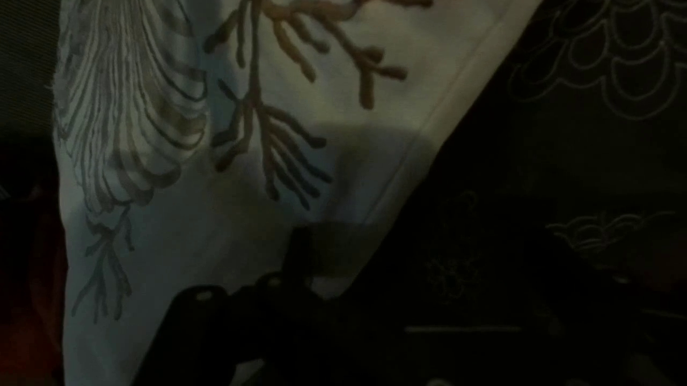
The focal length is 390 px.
From the camera, how far is pixel (214, 222) (cm)? Round it.
Answer: Approximately 17cm.
Which of pixel (518, 113) and pixel (257, 222) is at the front, depth-wise?
Answer: Should be pixel (518, 113).
Can you tell me which is farther away, pixel (120, 110) or pixel (290, 65)?
Answer: Pixel (120, 110) sits farther back.
Distance of pixel (214, 222) relative to pixel (120, 110) (cm)? Round it.
Answer: Close to 9cm.
